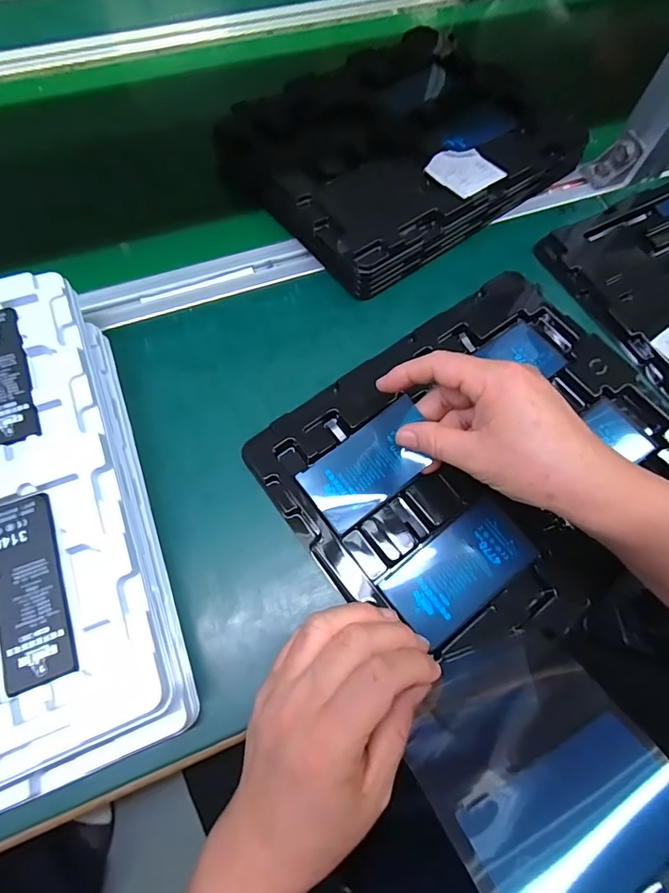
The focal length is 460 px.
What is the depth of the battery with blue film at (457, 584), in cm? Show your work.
Opposite edges: (404, 621), (515, 525)
Physical size ≈ 9.4 cm
Size in the image = √((515 - 404)² + (621 - 525)²) = 147 px
Depth = focal length × physical size / size in the image = 460 × 9.4 / 147 = 29.4 cm
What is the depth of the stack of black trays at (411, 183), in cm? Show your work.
Opposite edges: (214, 128), (585, 145)
Physical size ≈ 34.3 cm
Size in the image = √((585 - 214)² + (145 - 128)²) = 371 px
Depth = focal length × physical size / size in the image = 460 × 34.3 / 371 = 42.5 cm
